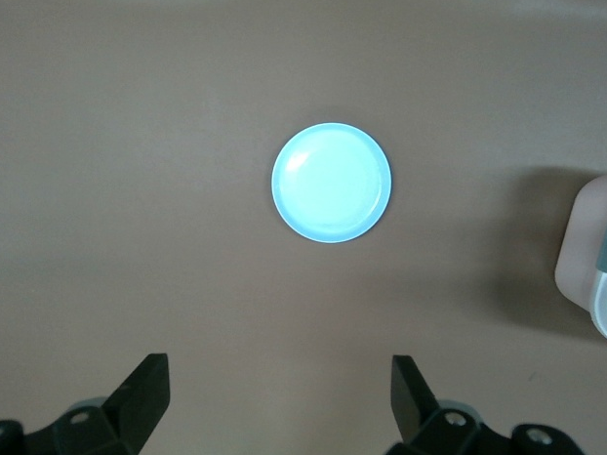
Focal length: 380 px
Estimate how far from the lens the blue plate seen at (330, 184) is. Use cm.
60.1
Estimate how far from the lens point (357, 264) is. Use cm.
61.9
Estimate how far from the lens point (30, 120) is. Use cm.
64.1
Estimate how far from the lens point (596, 145) is. Use cm.
56.4
Estimate how far from the lens point (330, 396) is. Use cm.
65.0
Estimate how far from the lens point (51, 177) is. Use cm.
64.9
distance from the blue plate seen at (330, 184) to point (52, 150) in cm?
47.8
how far apart point (30, 120) and point (596, 145)
Use cm.
90.9
